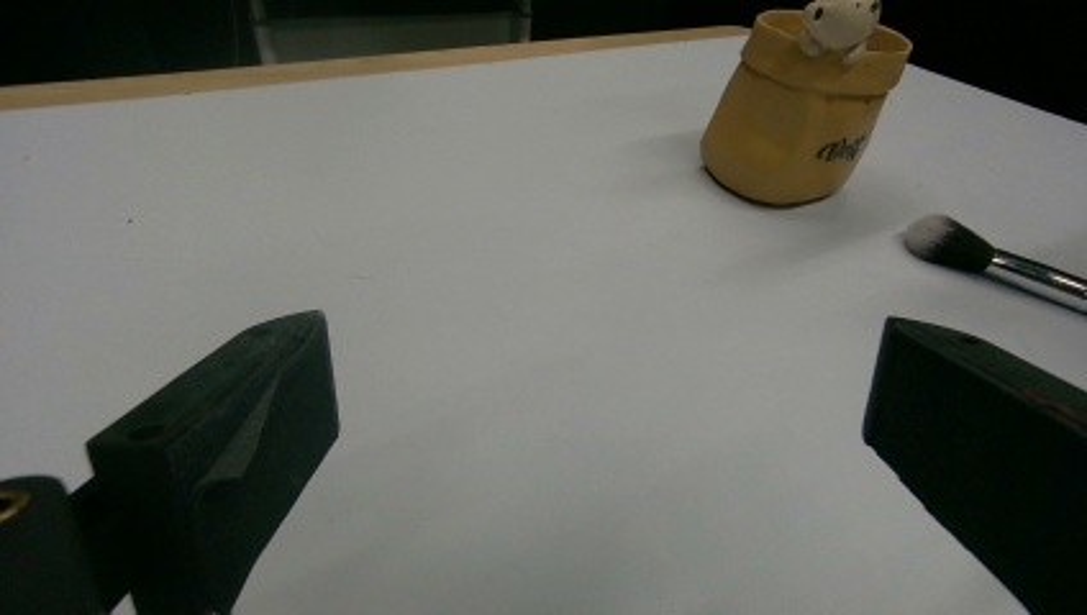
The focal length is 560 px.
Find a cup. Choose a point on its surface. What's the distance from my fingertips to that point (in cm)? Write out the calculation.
Where the fingertips would meet: pixel (591, 345), depth ≈ 11.4 cm
Cup: pixel (801, 116), depth ≈ 25.6 cm
Forward = object depth - fingertip depth = 25.6 - 11.4 = 14.2 cm
Right of the fingertips ≈ 10.9 cm
Down from the fingertips ≈ -9.6 cm
Distance = √(forward² + right² + down²) = √(14.2² + 10.9² + (-9.6)²) = 20.3 cm
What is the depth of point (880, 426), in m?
0.086
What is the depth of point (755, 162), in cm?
27.4
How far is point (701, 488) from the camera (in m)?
0.161
